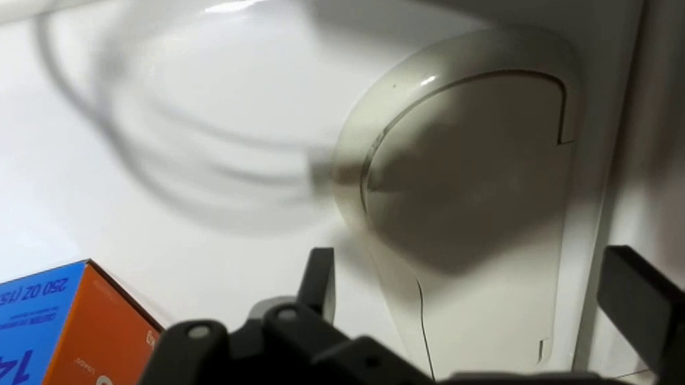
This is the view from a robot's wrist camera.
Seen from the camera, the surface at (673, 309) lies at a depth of 12 centimetres.
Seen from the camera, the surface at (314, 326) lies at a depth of 11 centimetres.
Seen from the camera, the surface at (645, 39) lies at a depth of 24 centimetres.
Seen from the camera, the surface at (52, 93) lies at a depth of 23 centimetres.
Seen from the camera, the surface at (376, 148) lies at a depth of 25 centimetres.
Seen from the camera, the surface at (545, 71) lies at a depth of 23 centimetres.
